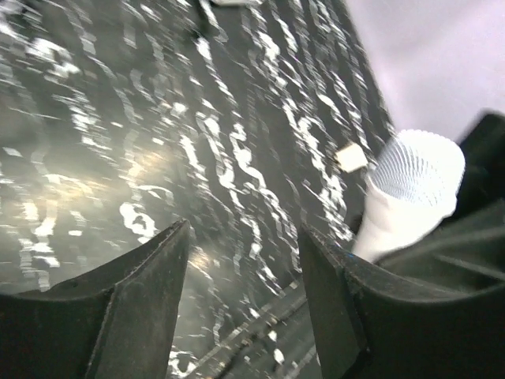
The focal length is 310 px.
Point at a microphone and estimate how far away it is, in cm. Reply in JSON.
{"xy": [414, 181], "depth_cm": 16.3}
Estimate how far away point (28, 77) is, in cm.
30.7
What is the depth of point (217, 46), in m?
0.441
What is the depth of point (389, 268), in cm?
19.0
